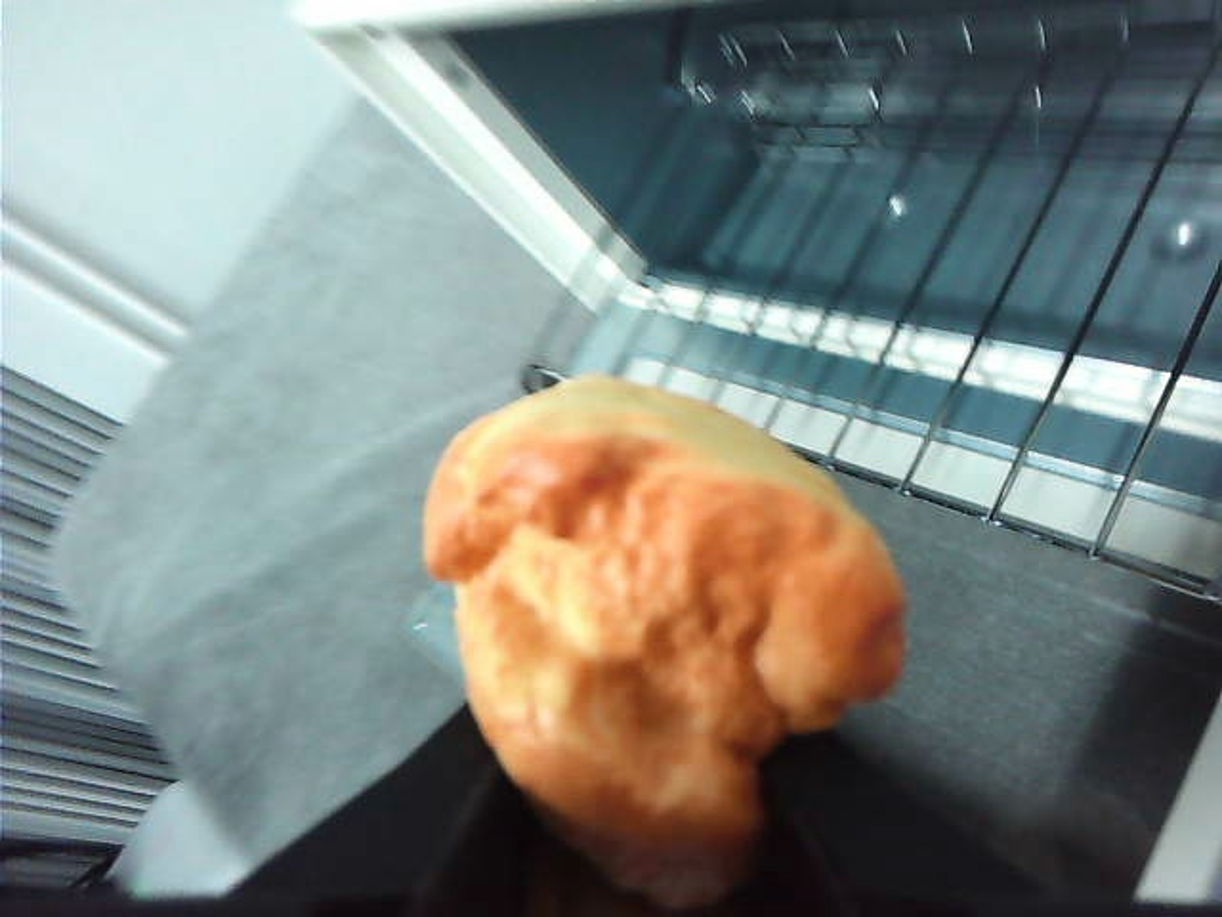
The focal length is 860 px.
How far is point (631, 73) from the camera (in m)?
0.34
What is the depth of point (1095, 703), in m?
0.25
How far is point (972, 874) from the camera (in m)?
0.07
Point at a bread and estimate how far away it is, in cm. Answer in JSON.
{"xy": [680, 600], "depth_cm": 7.8}
